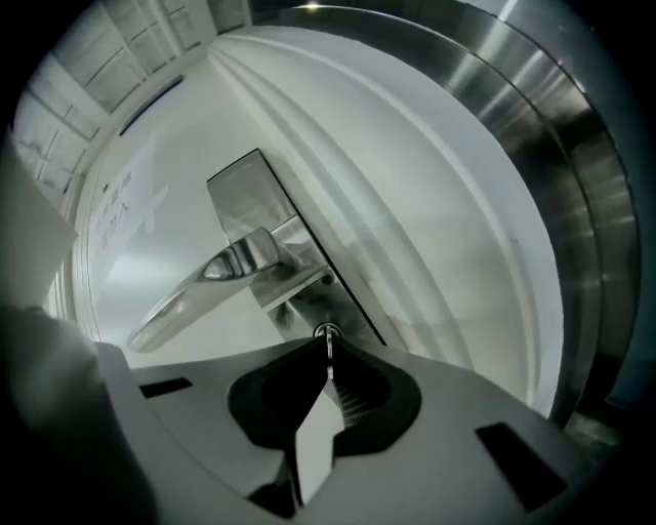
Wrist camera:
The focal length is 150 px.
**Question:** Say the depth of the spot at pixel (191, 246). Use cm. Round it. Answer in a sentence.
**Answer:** The spot at pixel (191, 246) has a depth from the camera of 13cm.

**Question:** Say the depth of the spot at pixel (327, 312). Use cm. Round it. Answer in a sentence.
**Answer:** The spot at pixel (327, 312) has a depth from the camera of 12cm.

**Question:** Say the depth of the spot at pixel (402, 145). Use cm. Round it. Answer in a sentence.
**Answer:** The spot at pixel (402, 145) has a depth from the camera of 10cm.

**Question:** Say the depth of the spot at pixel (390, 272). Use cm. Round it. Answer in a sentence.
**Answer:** The spot at pixel (390, 272) has a depth from the camera of 10cm.

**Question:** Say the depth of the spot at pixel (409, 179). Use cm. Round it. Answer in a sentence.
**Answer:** The spot at pixel (409, 179) has a depth from the camera of 10cm.

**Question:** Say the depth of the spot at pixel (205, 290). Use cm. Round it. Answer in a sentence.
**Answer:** The spot at pixel (205, 290) has a depth from the camera of 6cm.

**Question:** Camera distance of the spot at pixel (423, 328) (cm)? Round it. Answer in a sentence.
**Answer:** The picture puts the spot at pixel (423, 328) at a depth of 10cm.

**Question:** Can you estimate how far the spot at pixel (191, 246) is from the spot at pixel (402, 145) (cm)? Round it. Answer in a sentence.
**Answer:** distance from the spot at pixel (402, 145) to the spot at pixel (191, 246) is roughly 22cm

